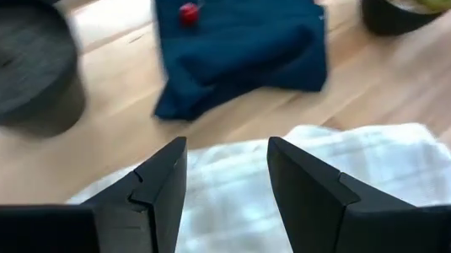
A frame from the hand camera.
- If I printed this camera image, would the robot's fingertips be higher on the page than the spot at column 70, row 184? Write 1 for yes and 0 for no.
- 1
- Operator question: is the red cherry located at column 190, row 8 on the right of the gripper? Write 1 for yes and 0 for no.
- 0
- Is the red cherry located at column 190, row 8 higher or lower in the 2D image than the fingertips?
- higher
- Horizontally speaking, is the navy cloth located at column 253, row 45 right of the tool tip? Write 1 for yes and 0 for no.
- 1
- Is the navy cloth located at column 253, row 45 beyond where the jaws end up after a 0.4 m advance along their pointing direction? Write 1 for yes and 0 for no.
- 0
